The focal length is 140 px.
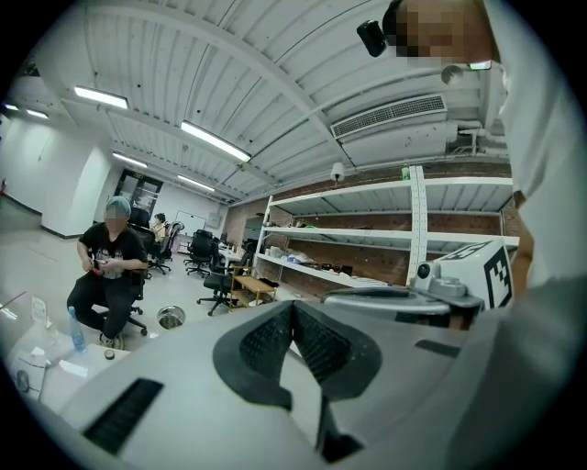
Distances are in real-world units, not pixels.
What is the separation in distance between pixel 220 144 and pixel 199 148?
2.789ft

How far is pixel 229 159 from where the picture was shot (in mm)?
2618

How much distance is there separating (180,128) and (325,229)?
318.9 cm

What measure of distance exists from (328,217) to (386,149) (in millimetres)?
1246

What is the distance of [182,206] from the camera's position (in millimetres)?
4450

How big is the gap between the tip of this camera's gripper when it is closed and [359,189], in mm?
1327

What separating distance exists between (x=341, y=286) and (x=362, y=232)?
3.234ft

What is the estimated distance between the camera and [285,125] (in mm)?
1746

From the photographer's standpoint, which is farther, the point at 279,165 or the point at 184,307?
the point at 279,165

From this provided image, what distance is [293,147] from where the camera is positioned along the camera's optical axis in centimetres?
221.4

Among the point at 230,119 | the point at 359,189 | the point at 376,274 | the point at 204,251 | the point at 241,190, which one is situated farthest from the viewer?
the point at 241,190

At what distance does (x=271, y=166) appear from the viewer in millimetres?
2942

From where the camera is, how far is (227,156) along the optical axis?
256.5 cm

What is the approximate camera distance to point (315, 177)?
7.987ft

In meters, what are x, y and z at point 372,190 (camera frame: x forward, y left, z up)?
(1.134, -0.742, 0.401)

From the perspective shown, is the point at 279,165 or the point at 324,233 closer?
the point at 324,233

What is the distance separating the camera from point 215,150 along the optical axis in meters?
2.384

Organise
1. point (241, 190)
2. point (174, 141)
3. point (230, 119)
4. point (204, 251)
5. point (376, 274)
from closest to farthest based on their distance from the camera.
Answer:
point (376, 274) < point (230, 119) < point (174, 141) < point (204, 251) < point (241, 190)

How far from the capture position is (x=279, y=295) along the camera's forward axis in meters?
1.651

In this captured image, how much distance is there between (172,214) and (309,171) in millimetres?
5038

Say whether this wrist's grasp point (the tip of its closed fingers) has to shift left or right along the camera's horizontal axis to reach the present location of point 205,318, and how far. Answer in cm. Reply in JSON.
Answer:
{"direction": "left", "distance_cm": 119.2}

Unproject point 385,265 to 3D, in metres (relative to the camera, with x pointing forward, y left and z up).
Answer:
(1.416, -1.093, -0.368)

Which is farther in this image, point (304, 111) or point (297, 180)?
point (297, 180)

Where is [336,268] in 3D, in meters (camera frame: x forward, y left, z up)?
(1.518, -0.507, -0.392)

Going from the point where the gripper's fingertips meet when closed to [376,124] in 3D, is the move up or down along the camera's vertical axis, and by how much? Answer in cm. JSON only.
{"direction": "up", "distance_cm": 120.1}

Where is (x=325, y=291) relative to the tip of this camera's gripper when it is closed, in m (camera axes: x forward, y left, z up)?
(1.783, -0.475, -0.776)

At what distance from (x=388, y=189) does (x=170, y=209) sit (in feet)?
20.310
